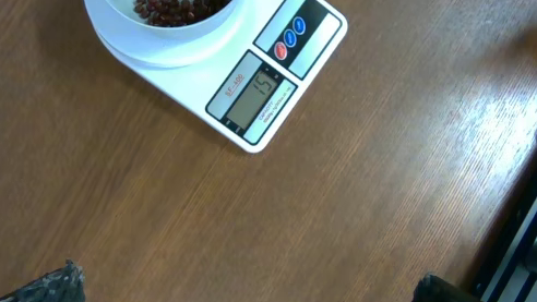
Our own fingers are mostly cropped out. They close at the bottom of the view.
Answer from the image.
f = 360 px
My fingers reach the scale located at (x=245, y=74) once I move 0.008 m to the left, 0.007 m up and 0.246 m forward.
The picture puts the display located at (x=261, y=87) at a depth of 0.315 m.
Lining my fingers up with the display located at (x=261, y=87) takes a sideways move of 0.007 m to the right.
